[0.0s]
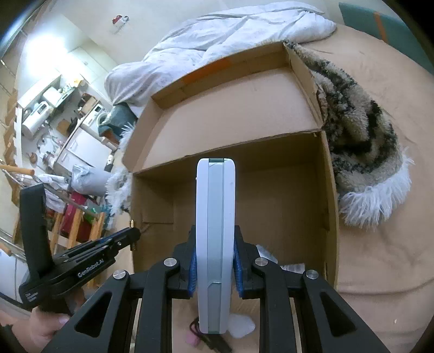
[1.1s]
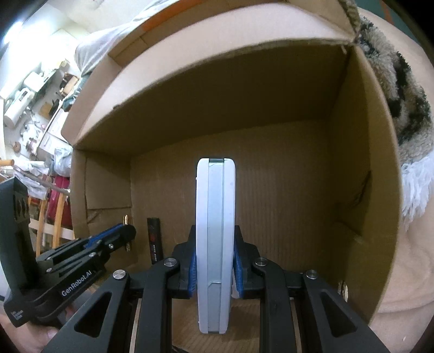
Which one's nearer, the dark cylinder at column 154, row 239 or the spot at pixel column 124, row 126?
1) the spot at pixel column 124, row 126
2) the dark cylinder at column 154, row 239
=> 1) the spot at pixel column 124, row 126
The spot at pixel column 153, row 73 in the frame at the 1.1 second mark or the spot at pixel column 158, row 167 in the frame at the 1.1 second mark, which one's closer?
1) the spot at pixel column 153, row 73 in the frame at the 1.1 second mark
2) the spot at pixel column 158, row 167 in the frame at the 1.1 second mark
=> 1) the spot at pixel column 153, row 73 in the frame at the 1.1 second mark
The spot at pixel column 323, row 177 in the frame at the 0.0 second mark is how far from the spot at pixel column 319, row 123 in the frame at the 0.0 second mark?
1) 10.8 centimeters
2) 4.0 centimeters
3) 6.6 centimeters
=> 3) 6.6 centimeters
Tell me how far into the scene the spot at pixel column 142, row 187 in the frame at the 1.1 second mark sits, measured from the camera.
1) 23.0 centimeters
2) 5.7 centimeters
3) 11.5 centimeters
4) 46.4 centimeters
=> 1) 23.0 centimeters
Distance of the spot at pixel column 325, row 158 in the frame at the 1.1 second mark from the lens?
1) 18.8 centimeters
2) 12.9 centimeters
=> 2) 12.9 centimeters
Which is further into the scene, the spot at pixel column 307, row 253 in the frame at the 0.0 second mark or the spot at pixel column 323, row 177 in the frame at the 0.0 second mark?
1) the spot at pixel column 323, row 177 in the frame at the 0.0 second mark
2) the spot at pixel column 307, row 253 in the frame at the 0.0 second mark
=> 2) the spot at pixel column 307, row 253 in the frame at the 0.0 second mark
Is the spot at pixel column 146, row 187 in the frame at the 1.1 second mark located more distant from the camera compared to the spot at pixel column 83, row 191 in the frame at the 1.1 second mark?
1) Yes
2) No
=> 1) Yes
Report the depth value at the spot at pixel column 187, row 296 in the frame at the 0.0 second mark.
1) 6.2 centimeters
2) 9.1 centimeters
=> 1) 6.2 centimeters
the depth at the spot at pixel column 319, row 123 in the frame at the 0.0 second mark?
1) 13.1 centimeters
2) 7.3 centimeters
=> 1) 13.1 centimeters
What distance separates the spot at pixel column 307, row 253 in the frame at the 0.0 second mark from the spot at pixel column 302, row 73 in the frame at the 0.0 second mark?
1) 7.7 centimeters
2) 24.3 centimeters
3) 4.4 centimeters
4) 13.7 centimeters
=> 2) 24.3 centimeters
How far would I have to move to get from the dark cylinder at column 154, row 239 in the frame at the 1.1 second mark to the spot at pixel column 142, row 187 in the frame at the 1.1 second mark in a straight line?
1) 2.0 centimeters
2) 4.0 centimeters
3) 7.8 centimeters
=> 3) 7.8 centimeters
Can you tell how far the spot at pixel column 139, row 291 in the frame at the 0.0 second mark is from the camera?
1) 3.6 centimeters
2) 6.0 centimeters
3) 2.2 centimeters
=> 2) 6.0 centimeters
